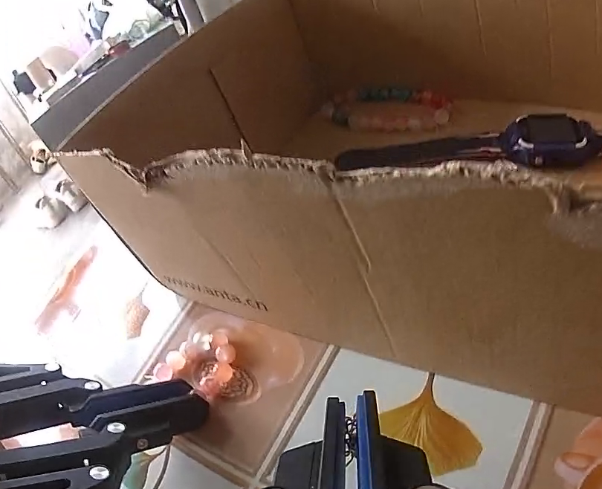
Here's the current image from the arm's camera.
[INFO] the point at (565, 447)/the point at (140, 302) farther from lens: the point at (140, 302)
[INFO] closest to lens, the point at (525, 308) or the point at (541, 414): the point at (525, 308)
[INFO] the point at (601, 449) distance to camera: 0.129 metres
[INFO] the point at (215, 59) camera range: 0.277 metres
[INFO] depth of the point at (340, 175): 0.112 metres
